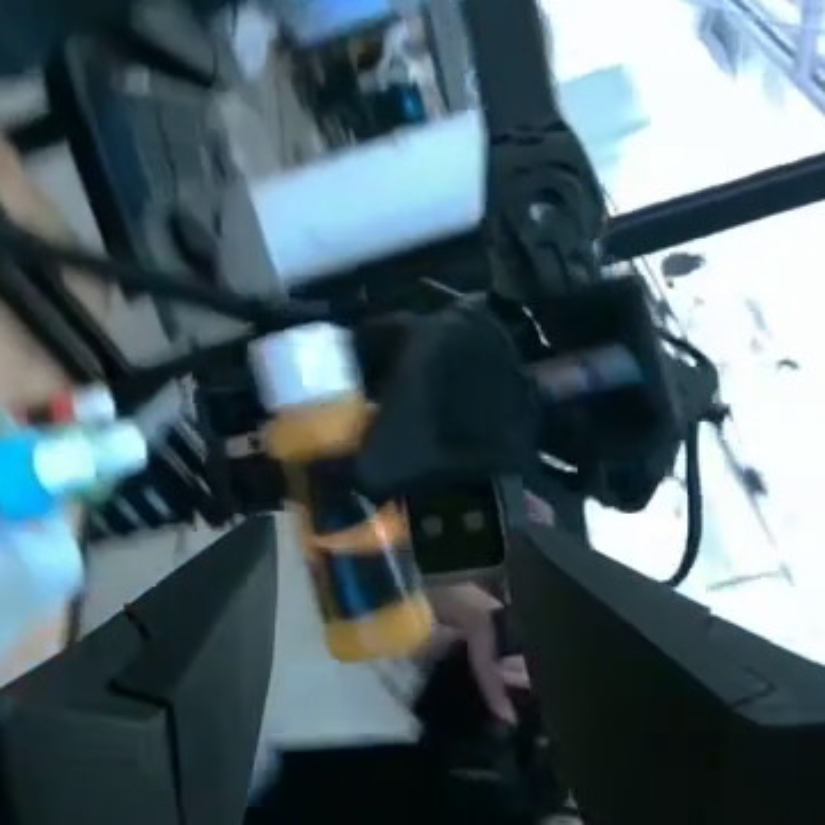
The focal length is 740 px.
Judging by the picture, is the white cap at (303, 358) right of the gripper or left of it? Left.
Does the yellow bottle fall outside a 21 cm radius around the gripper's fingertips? No.
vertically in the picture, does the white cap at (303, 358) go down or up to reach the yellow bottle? Down.
